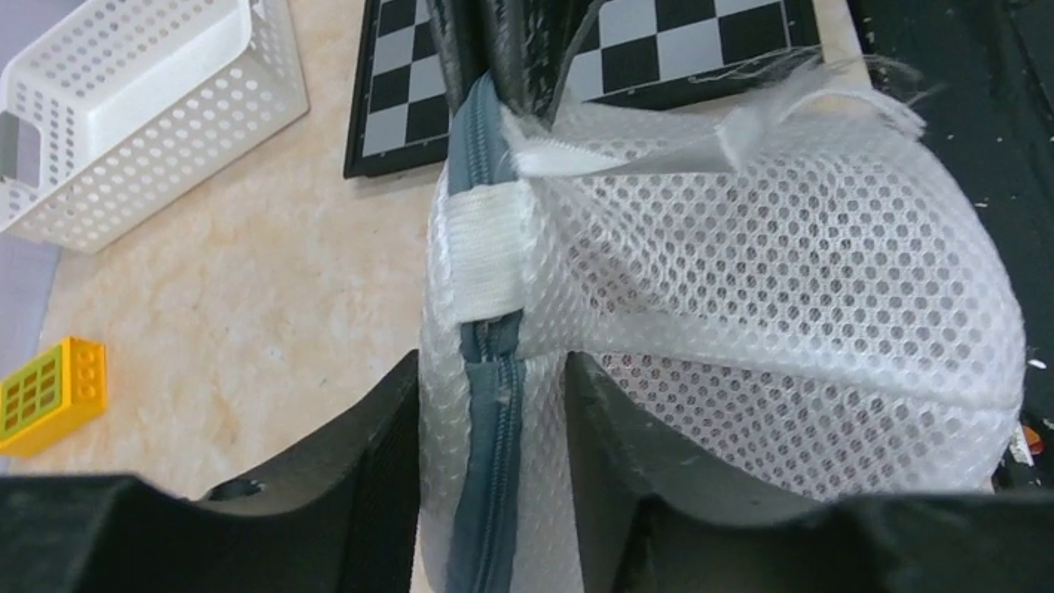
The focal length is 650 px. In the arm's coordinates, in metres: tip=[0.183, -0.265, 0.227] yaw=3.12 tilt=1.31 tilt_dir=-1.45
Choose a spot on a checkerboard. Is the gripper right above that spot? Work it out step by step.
Checkerboard: pixel (708, 2)
Spot straight below the gripper: (498, 368)
Error right in the image: about 0.048 m
Error up in the image: about 0.268 m
Image right, in the arm's axes = (cos(yaw), sin(yaw)) = (cos(3.12), sin(3.12)) = (-1.000, 0.022)
Image up, in the arm's axes = (-sin(yaw), cos(yaw)) = (-0.022, -1.000)
Move = error right * image right + error up * image up = 0.048 * (-1.000, 0.022) + 0.268 * (-0.022, -1.000) = (-0.054, -0.267) m
Goal = tip + move = (0.183, -0.265) + (-0.054, -0.267) = (0.129, -0.532) m
Distance to move = sqrt((-0.054)^2 + (-0.267)^2) = 0.272 m
Lined up (within 0.02 m)? 0.272 >= 0.02, so no
